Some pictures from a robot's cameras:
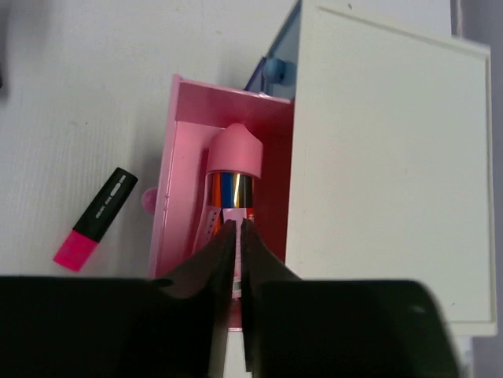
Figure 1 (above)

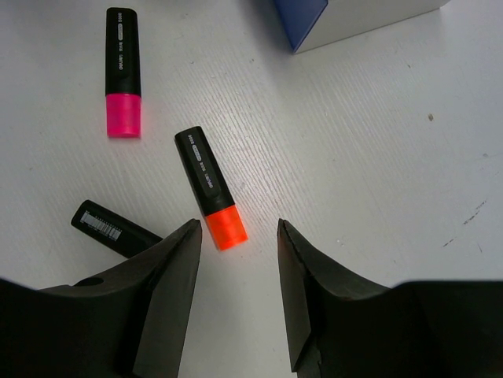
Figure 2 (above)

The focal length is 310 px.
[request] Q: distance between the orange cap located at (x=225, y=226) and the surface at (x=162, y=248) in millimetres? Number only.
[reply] 151
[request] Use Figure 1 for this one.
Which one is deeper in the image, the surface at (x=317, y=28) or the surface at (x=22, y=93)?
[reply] surface at (x=22, y=93)
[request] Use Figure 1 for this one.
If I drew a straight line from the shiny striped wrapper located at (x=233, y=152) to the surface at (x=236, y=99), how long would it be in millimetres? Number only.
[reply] 37
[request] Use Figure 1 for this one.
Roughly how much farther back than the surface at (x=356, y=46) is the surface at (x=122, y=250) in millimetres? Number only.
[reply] 93
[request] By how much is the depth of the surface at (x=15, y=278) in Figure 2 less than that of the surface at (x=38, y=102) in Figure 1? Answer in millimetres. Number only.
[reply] 60
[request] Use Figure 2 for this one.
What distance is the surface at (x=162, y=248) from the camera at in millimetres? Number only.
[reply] 104
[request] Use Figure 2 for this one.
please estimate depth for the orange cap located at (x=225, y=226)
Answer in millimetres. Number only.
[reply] 255
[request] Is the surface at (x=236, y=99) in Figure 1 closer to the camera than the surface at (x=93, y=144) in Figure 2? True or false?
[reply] True
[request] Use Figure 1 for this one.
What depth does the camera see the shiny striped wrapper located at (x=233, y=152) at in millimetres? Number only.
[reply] 216
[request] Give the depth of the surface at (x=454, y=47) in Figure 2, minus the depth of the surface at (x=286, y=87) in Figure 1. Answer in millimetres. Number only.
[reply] 92
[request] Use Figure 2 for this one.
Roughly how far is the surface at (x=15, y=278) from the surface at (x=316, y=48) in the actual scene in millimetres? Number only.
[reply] 324
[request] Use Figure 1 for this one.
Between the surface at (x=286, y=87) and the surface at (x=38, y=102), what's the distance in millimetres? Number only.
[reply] 249
